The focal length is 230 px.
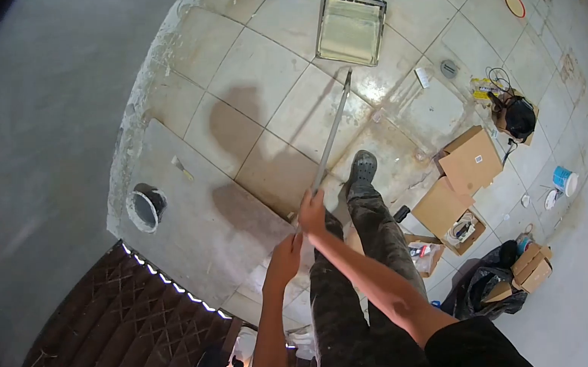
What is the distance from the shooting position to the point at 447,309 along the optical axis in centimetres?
130.4

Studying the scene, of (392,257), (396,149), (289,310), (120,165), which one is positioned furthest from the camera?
(289,310)

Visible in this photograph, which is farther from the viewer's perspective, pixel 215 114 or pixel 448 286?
pixel 448 286

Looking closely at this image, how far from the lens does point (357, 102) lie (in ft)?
3.393

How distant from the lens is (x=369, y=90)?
1002 mm

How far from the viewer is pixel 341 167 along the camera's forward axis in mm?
1169

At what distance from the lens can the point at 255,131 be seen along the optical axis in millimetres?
1161

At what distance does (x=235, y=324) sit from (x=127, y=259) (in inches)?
43.03

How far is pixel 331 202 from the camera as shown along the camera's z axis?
1.262 metres

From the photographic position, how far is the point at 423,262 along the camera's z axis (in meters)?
1.262

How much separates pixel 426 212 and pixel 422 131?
455 mm

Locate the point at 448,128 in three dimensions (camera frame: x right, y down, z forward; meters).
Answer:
(0.769, -0.293, 0.968)

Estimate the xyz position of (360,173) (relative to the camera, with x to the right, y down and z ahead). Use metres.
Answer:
(0.319, -0.051, 1.092)

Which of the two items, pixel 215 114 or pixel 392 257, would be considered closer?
pixel 392 257

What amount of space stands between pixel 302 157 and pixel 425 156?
0.630 metres

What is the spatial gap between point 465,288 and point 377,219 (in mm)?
1108

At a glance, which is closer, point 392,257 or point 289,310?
point 392,257

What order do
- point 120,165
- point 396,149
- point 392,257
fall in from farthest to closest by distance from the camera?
point 120,165 > point 396,149 > point 392,257

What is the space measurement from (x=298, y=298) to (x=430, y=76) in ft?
5.307

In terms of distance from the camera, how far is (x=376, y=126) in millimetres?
1066

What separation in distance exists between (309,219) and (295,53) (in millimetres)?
821

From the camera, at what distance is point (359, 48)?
2.898 ft

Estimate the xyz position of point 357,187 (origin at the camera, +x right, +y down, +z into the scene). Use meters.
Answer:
(0.302, 0.020, 1.091)
